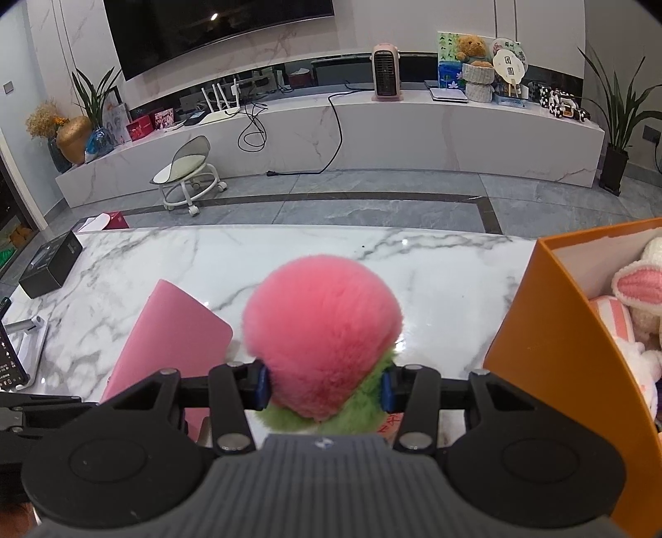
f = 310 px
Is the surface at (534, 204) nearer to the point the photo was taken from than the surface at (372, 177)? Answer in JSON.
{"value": true}

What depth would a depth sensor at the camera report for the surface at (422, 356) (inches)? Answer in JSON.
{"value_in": 8.5}

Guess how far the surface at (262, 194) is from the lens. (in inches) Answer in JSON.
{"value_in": 50.0}

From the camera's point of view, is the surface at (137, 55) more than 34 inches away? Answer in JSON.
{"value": true}

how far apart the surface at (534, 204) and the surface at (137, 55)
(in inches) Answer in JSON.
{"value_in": 80.9}

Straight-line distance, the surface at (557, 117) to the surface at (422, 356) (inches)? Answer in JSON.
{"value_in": 53.2}

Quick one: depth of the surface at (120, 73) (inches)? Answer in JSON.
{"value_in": 49.9}

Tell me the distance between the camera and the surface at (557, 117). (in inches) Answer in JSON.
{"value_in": 35.3}

